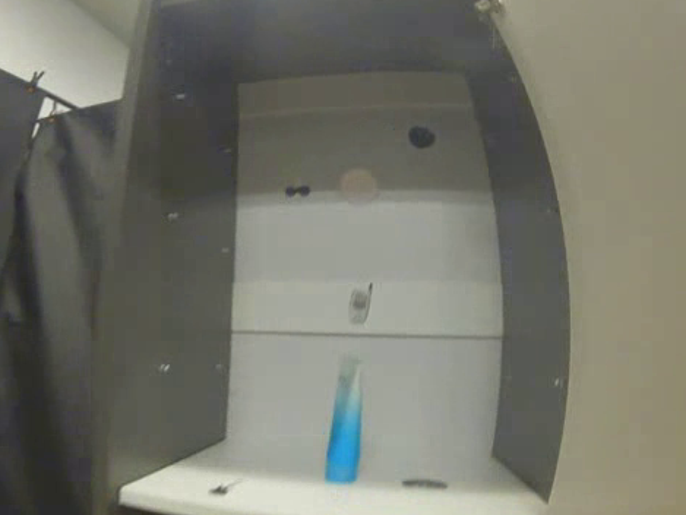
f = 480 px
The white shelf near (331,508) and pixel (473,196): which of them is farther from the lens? pixel (473,196)
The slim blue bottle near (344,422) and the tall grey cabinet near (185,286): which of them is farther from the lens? the tall grey cabinet
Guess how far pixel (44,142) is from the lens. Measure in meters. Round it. 1.17 m
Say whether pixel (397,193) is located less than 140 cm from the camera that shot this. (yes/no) yes
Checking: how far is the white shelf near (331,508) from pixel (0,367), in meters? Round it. 0.97 m
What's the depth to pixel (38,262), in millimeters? 980 mm
